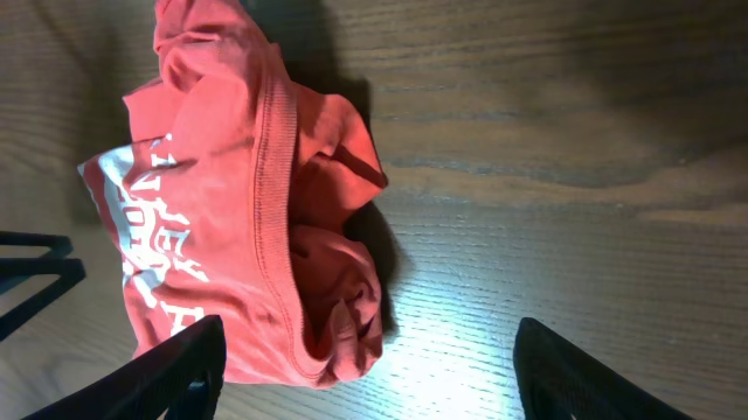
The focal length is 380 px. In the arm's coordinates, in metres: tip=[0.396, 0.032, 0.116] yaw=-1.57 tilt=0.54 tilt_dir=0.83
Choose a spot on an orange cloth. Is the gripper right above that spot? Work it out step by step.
Orange cloth: pixel (237, 182)
Where the gripper would land: (463, 256)
Gap right in the picture ≈ -0.087 m
Gap up in the picture ≈ 0.041 m
Picture right, in the arm's axes = (cos(yaw), sin(yaw)) = (cos(-1.57), sin(-1.57)) = (0.001, -1.000)
Picture up, in the arm's axes = (-sin(yaw), cos(yaw)) = (1.000, 0.001)
Move = gap right × picture right + gap up × picture up = -0.087 × (0.001, -1.000) + 0.041 × (1.000, 0.001) = (0.041, 0.087) m
Goal = tip + move = (0.396, 0.032) + (0.041, 0.087) = (0.437, 0.119) m
Distance to move = √(0.041² + 0.087²) = 0.096 m
Lined up (within 0.02 m)? 0.096 ≥ 0.02, so no
